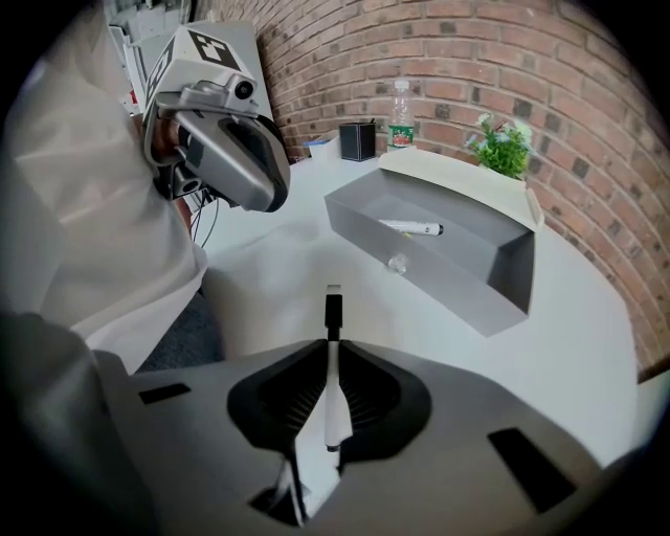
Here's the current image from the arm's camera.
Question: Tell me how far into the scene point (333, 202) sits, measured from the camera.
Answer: 18.5 cm

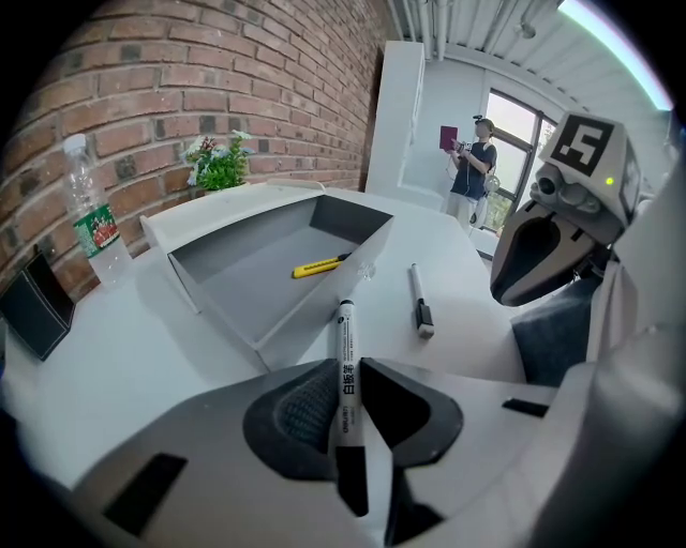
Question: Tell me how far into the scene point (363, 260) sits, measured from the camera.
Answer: 15.7 cm

